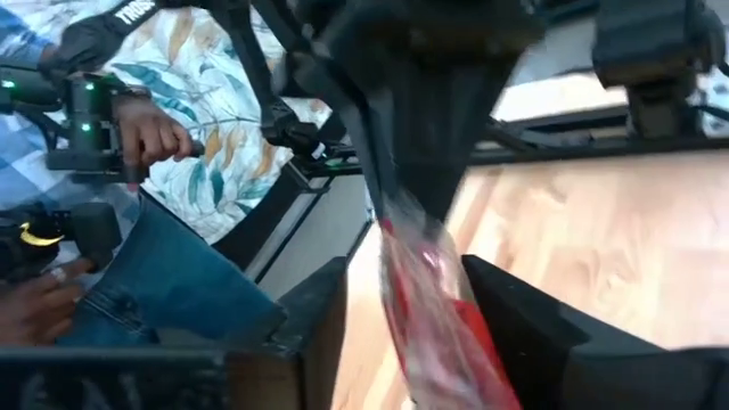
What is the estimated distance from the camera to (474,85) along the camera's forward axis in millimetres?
112

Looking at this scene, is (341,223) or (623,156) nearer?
(623,156)

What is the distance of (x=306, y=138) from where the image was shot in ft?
2.529

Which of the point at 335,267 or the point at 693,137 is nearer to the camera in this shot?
the point at 335,267

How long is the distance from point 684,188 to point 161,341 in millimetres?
806

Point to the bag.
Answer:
[439, 319]

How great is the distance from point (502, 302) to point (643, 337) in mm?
297

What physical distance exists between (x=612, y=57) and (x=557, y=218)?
0.167 meters

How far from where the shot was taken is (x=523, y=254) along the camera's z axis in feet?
1.312

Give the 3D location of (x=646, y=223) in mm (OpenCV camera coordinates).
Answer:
(268, 15, 347)

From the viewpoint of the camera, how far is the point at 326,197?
2.557m

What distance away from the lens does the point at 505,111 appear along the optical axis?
57.8 cm

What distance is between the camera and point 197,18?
2.222 metres

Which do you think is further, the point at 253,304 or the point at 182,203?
the point at 182,203

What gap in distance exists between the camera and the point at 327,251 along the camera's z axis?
2124 millimetres

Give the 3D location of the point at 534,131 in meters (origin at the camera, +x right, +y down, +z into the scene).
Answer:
(0.218, -0.099, 0.471)

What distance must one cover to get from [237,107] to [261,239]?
888 mm

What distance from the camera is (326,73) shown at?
0.400ft
